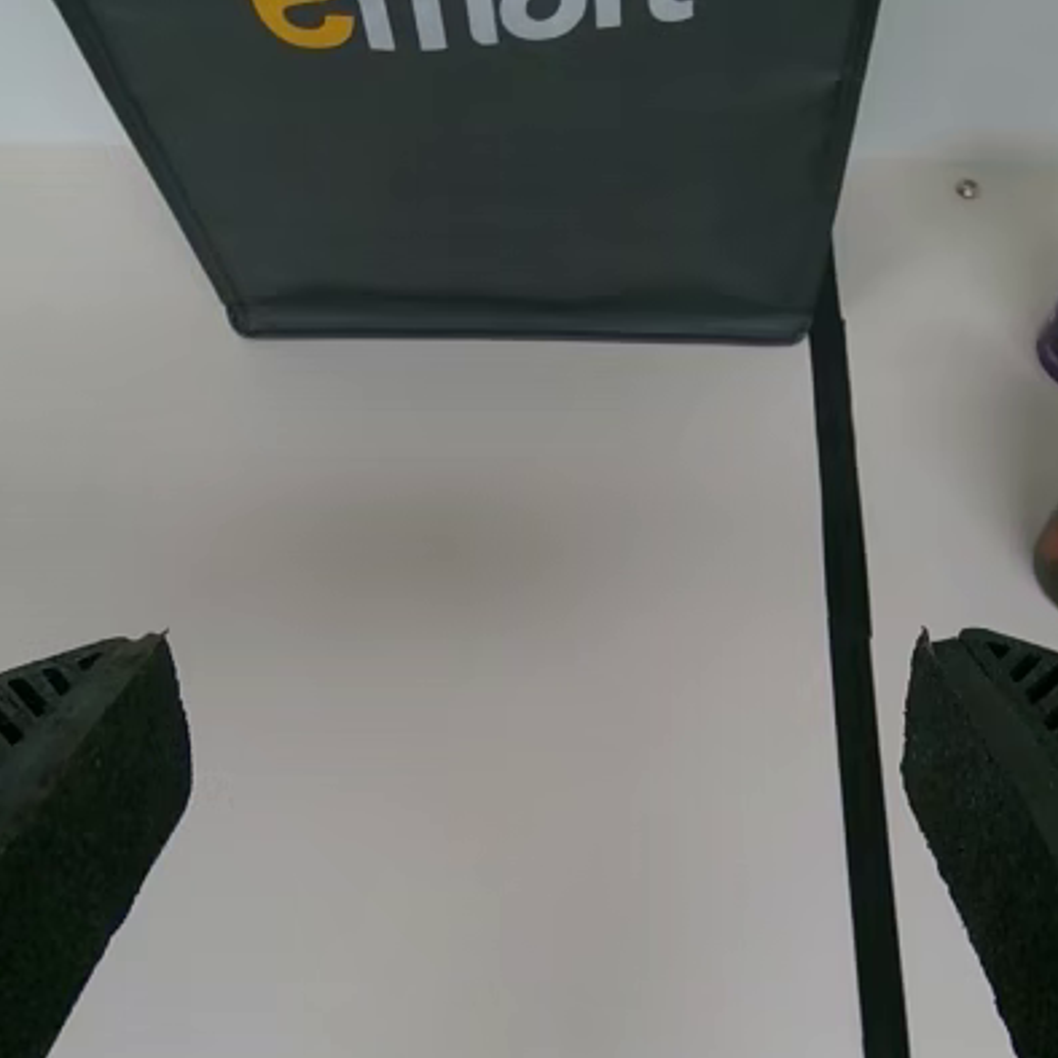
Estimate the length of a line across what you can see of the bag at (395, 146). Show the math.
Physical span ≈ 28.5 cm
Edge pixels: (138, 146), (847, 146)
Span in pixels = 847 − 138 = 709 px
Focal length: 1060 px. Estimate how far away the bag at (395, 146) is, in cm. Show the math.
Distance = focal length × physical span ÷ span in pixels = 1060 × 28.5 ÷ 709 = 42.6 cm
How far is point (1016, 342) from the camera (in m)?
0.540
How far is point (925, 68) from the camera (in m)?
0.540
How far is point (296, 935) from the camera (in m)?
0.411
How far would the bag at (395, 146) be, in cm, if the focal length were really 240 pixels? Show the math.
Distance = focal length × physical span ÷ span in pixels = 240 × 28.5 ÷ 709 = 9.6 cm
